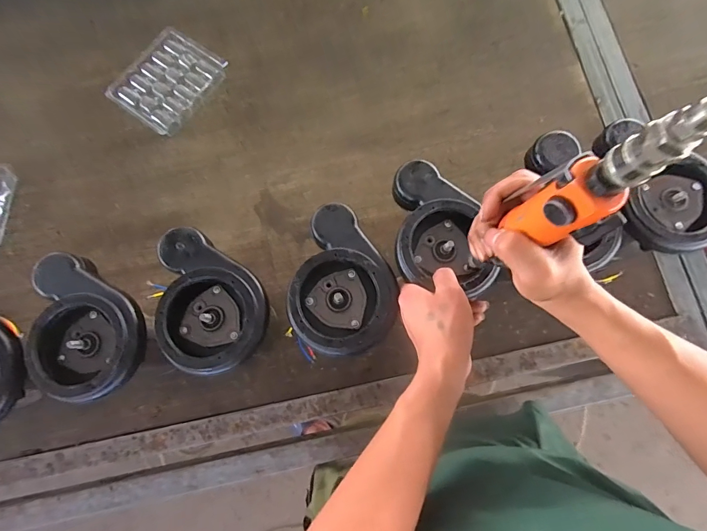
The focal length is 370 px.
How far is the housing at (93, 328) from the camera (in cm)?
41.4
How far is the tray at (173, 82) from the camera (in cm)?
67.2
